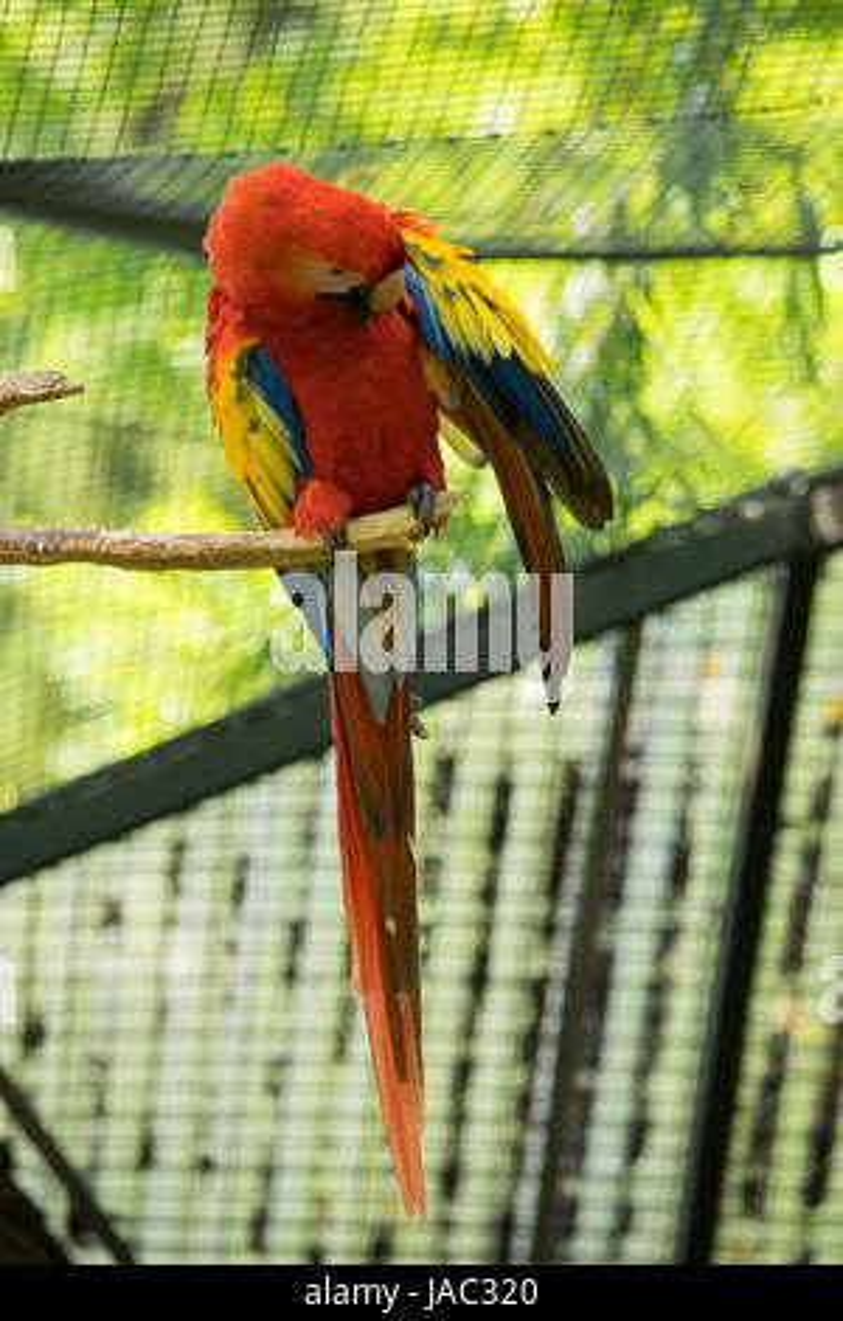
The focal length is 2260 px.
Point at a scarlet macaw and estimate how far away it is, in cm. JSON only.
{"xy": [366, 442], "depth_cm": 181.8}
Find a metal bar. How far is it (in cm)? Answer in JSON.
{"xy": [743, 912], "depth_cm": 241.9}
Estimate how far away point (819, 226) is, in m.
2.21
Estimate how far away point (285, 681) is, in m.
2.28
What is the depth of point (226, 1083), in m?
2.46
